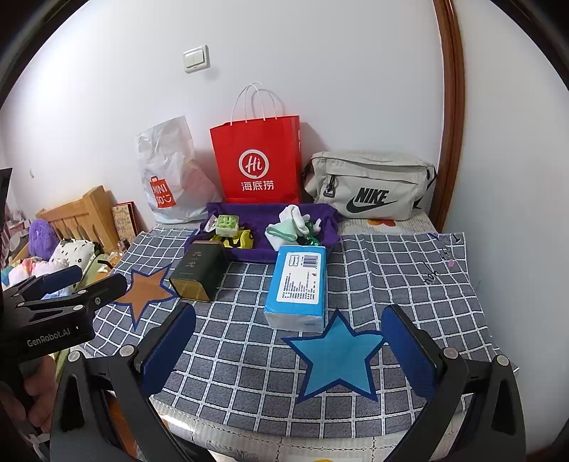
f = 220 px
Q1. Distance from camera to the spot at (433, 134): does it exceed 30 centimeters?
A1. Yes

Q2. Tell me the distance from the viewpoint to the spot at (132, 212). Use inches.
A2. 33.0 inches

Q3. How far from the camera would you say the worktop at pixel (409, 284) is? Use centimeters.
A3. 38.3 centimeters

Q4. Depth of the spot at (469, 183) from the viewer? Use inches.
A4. 18.7 inches

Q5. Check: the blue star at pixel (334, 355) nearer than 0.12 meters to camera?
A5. No

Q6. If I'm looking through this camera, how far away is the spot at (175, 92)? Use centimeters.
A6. 54.3 centimeters

